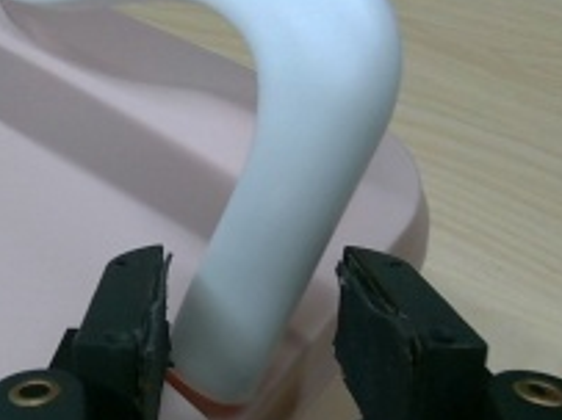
How far off is point <316, 352> from whoever took this picture, in cm?
13.4 centimetres.
Distance of point <452, 125> from camera < 61 centimetres? True or false?
True.
If I'm looking through this camera, how far away is point <413, 106>, in cm?
37.2 centimetres.
Find the distance between point <53, 390> and the camera. (Unit: cm)
6.5 centimetres.
What's the range from the camera to point <278, 53>, in cm?
8.6 centimetres.
How far is point <413, 106> away from point <278, 53>, in cm?
29.8 centimetres.
What is the distance between the camera and point <469, 103>, in cm?
37.0 centimetres.
Guess how far point <505, 81> is from the lens. (Unit: cm)
38.1 centimetres.
